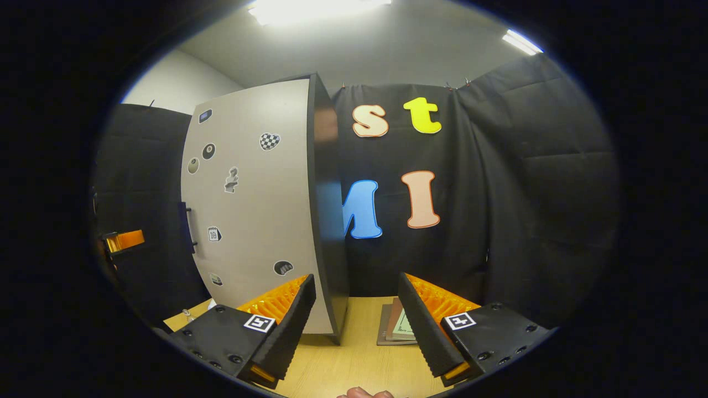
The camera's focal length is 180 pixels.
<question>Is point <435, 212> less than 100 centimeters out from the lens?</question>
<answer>yes</answer>
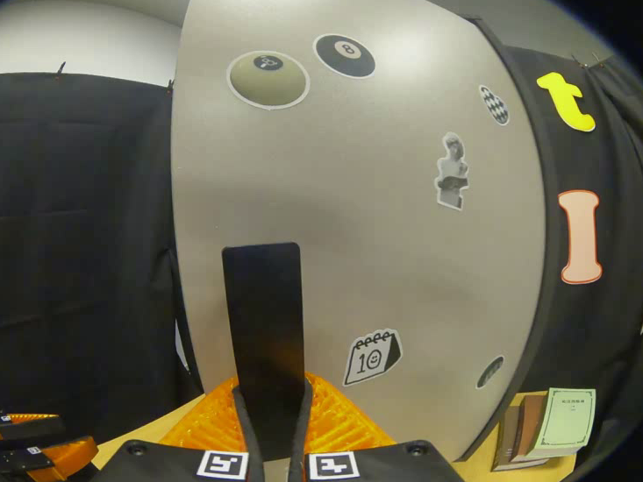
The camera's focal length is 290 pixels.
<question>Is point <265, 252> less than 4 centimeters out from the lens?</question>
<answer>no</answer>
